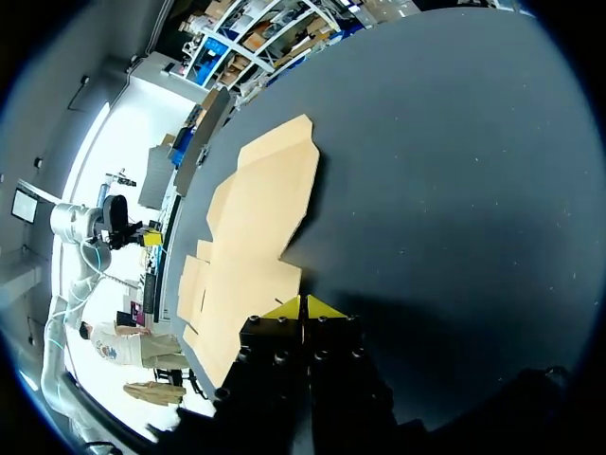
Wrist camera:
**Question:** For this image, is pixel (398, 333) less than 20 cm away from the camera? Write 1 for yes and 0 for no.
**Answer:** 1

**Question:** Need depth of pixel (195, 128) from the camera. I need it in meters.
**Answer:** Approximately 1.911 m.

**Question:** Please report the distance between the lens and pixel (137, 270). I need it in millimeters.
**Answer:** The depth is 2316 mm.

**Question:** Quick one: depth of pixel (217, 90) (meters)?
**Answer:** About 1.801 m from the camera.

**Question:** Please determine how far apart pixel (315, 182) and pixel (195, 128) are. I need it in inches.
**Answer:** 96.7 in

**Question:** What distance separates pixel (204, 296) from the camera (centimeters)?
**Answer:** About 30.8 cm from the camera.

